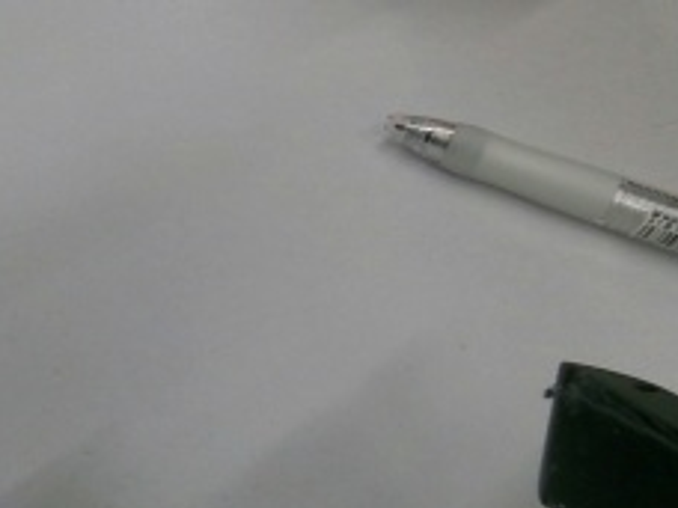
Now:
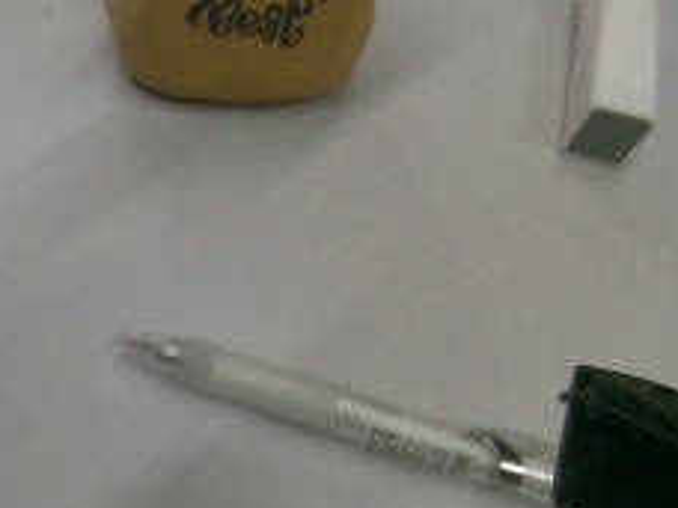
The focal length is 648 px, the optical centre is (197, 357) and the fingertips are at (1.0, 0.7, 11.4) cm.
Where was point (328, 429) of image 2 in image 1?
[600, 219]
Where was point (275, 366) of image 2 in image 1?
[550, 154]
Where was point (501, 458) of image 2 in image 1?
out of view
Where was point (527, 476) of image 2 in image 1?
out of view
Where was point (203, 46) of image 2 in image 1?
out of view
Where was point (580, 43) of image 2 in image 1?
out of view
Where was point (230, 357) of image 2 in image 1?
[503, 144]
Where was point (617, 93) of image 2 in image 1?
out of view
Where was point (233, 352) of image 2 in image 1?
[507, 139]
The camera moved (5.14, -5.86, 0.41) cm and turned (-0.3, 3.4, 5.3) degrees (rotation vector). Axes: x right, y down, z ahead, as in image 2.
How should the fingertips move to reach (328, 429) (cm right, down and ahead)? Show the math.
Same point in image 1: (600, 219)
Lens distortion: small
Corrected for the turn = (600, 219) rotated by (0.3, -3.4, -5.3) degrees = (535, 186)
Disparity in y = 186 − 429 = -243 px
Pixels from centre = 186 − 357 = -171 px
Depth = (focal length × move down − pixels from centre × move ahead) / disparity = (648 × (-5.86) − (-171) × 0.41) / (-243) = (-3797.28 − (-70.11)) / (-243) = -3727.17 / (-243) = 15.3 cm
Right of the camera = (x − centre x) × depth / focal length = (328 − 197) × 15.3 / 648 = 3.1 cm
Down from the camera = (y − centre y) × depth / focal length = (429 − 357) × 15.3 / 648 = 1.7 cm
Offset = (right, down, depth) − fingertips = (3.1, 1.7, 15.3) − (1.0, 0.7, 11.4) = (2.1, 1.0, 3.9) cm
If I closed now, would that point be between the fingertips? no
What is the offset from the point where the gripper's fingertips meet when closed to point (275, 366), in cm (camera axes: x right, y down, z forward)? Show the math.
Same point in image 1: (550, 154)
Lens distortion: small
Corrected for the turn = (550, 154) rotated by (0.3, -3.4, -5.3) degrees = (483, 127)
Disparity in y = 127 − 366 = -239 px
Pixels from centre = 127 − 357 = -230 px
Depth = (focal length × move down − pixels from centre × move ahead) / disparity = (648 × (-5.86) − (-230) × 0.41) / (-239) = (-3797.28 − (-94.3)) / (-239) = -3702.98 / (-239) = 15.5 cm
Right of the camera = (x − centre x) × depth / focal length = (275 − 197) × 15.5 / 648 = 1.9 cm
Down from the camera = (y − centre y) × depth / focal length = (366 − 357) × 15.5 / 648 = 0.2 cm
Offset = (right, down, depth) − fingertips = (1.9, 0.2, 15.5) − (1.0, 0.7, 11.4) = (0.9, -0.5, 4.1) cm
If I closed now, would that point be between the fingertips? no
